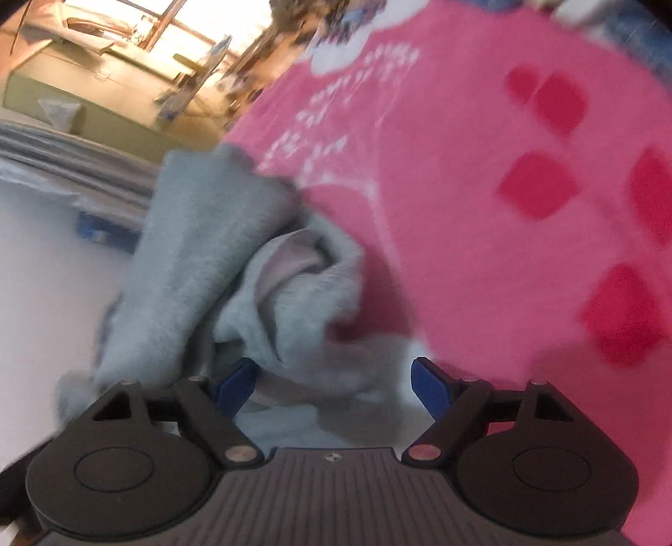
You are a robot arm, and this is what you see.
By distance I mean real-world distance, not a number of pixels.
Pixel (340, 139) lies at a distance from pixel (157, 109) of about 72.7 inches.
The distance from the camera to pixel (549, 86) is 5.1 inches.
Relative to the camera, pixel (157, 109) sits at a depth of 56.5 inches.
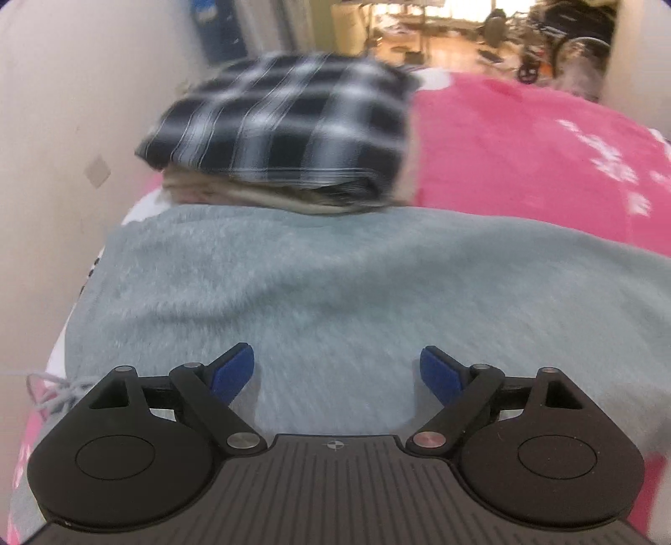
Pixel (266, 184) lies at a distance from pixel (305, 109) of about 2.3 inches.
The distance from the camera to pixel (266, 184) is 7.5 inches.
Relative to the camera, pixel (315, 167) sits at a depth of 7.1 inches.
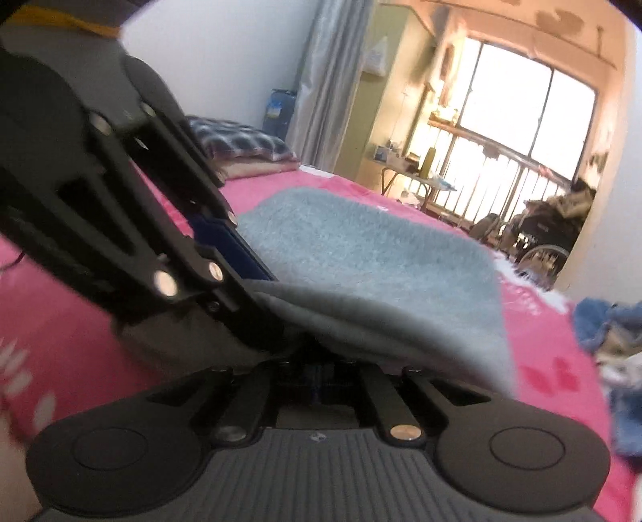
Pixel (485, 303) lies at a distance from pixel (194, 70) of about 59.7 inches.
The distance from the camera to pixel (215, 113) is 51.8 inches.
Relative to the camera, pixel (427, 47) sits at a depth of 66.8 inches.
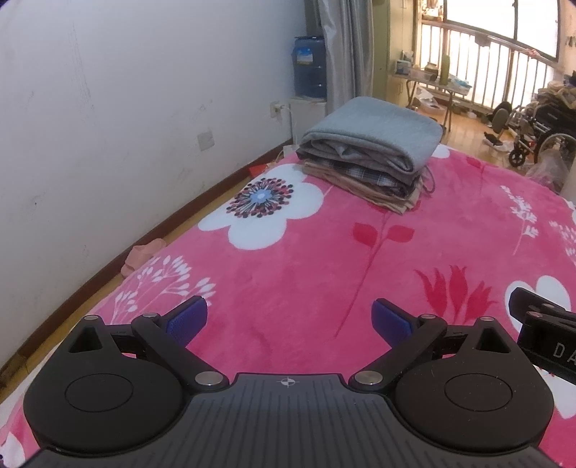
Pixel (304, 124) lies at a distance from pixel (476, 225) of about 52.2 inches.
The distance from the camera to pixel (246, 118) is 50.8 inches.
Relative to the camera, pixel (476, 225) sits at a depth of 16.4 inches.
